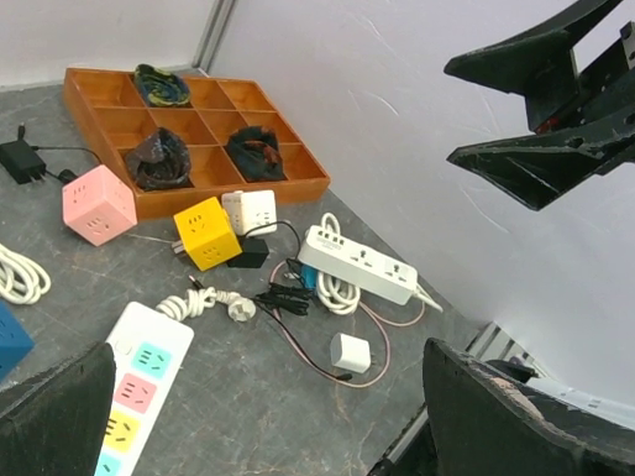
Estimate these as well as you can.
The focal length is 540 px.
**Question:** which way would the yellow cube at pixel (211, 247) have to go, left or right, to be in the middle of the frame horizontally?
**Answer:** right

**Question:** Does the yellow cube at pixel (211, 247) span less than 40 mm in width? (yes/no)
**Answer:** no

